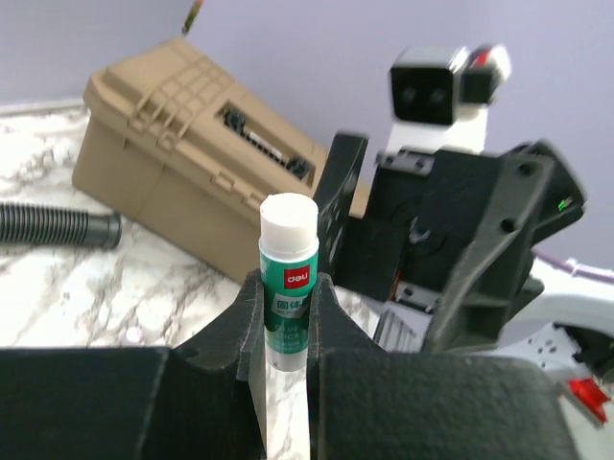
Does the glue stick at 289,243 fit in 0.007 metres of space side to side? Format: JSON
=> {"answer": false}
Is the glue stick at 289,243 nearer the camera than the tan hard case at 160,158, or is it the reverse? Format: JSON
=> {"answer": "glue stick"}
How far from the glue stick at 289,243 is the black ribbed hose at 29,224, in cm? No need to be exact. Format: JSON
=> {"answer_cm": 47}
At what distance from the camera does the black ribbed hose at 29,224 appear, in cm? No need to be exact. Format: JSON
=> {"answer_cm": 44}
